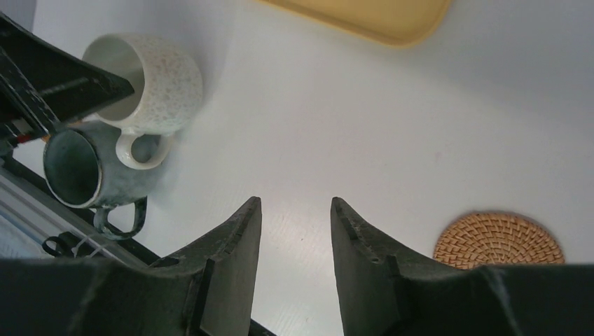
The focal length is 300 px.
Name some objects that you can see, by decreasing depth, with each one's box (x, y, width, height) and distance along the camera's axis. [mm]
1. dark green mug: [43, 121, 119, 119]; 336 mm
2. round woven coaster: [434, 213, 131, 57]; 262 mm

